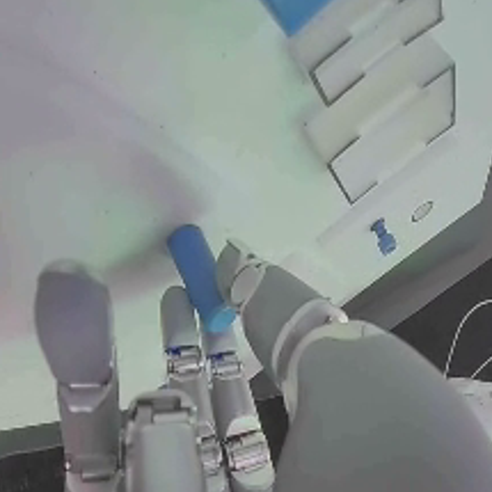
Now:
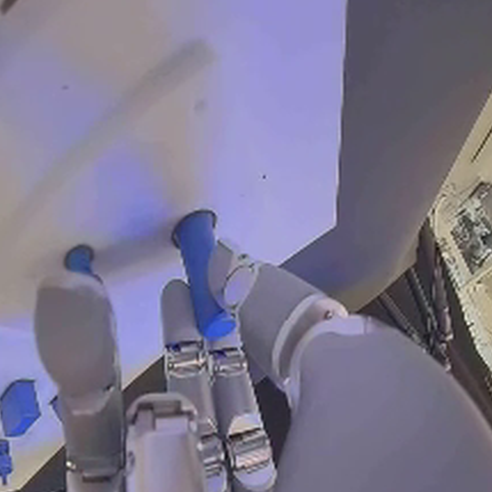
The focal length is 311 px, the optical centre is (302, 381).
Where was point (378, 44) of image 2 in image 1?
out of view
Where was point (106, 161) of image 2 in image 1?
[401, 182]
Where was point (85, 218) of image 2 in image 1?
[382, 206]
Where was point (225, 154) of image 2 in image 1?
[440, 175]
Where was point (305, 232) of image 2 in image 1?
[462, 207]
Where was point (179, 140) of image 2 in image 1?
[426, 172]
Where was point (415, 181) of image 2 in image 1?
out of view
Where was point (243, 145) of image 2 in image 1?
[448, 170]
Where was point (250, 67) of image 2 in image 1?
[459, 139]
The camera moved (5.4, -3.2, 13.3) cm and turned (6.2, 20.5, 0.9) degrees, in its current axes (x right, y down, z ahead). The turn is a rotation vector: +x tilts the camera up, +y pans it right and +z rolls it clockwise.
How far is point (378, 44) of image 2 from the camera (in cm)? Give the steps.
Match in image 1: out of view, so can't triangulate
Depth ≈ 9.8 cm
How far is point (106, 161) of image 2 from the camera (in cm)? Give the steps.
Match in image 1: (401, 182)
Lens distortion: too large to triangulate
Depth ≈ 7.6 cm
